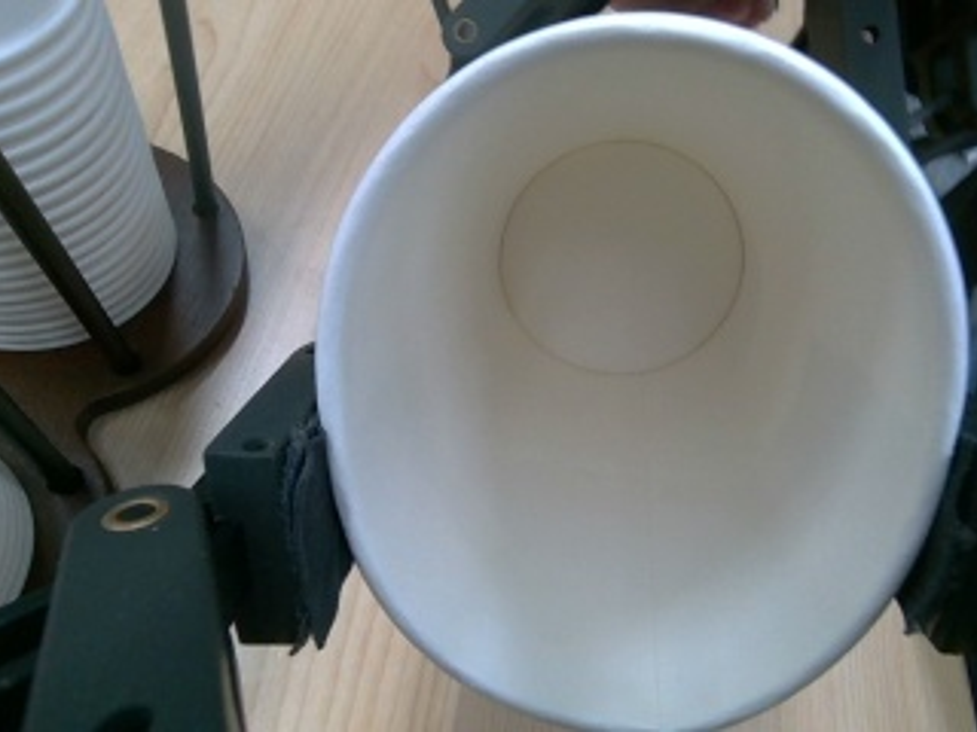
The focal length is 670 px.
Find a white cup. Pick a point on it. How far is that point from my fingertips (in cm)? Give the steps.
Where the fingertips would meet: at (584, 377), depth ≈ 11.2 cm
White cup: at (621, 538), depth ≈ 9.7 cm
Forward = object depth − fingertip depth = 9.7 − 11.2 = -1.5 cm
Right of the fingertips ≈ 0.4 cm
Down from the fingertips ≈ 2.3 cm
Straight-line distance = √(forward² + right² + down²) = √((-1.5)² + 0.4² + 2.3²) = 2.8 cm
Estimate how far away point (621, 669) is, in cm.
8.3
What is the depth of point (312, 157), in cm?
26.9
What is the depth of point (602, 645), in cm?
8.5
